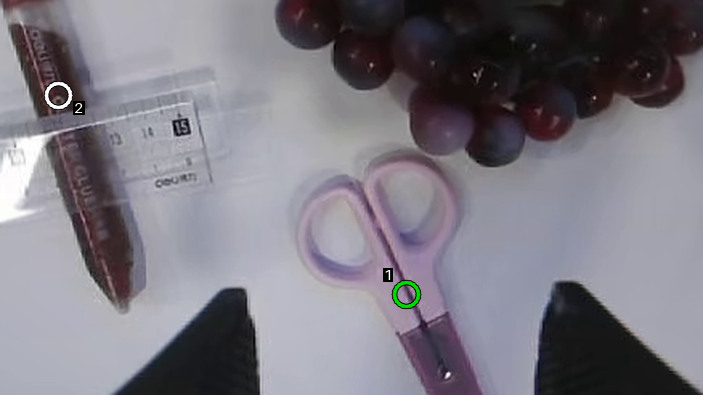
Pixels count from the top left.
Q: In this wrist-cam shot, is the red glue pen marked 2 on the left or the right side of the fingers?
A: With respect to the fingers, the red glue pen marked 2 is located on the left.
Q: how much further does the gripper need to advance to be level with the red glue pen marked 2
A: The remaining forward travel before the fingers are even with the red glue pen marked 2 is 12.4 centimeters.
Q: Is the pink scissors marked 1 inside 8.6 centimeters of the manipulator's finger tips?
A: no
